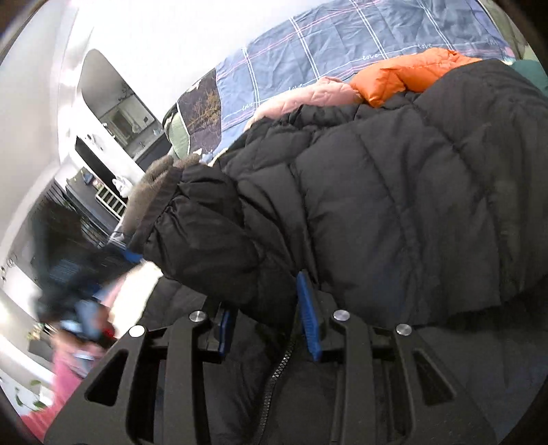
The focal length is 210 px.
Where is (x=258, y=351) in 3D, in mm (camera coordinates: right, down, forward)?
(-7, 83, 115)

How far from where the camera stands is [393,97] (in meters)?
0.181

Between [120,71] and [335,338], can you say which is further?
[120,71]

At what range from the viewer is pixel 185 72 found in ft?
3.425

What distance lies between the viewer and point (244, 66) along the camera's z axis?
2.714 ft

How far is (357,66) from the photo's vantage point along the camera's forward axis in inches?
22.77

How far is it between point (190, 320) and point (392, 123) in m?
0.184

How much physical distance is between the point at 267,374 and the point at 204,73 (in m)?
1.419

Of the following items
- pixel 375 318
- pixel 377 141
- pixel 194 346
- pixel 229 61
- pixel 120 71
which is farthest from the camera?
pixel 120 71

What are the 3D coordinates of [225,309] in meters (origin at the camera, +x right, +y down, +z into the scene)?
(-0.021, 0.041, 0.091)

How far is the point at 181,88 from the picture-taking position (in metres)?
1.140

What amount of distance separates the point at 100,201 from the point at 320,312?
3091 millimetres

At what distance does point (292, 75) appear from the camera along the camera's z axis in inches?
28.90

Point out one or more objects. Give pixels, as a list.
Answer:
- blue checked bedspread (325,45)

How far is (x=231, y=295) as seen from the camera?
94 millimetres

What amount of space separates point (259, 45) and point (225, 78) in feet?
0.849

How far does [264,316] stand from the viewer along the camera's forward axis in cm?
10.5

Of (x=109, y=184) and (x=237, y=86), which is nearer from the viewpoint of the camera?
(x=237, y=86)
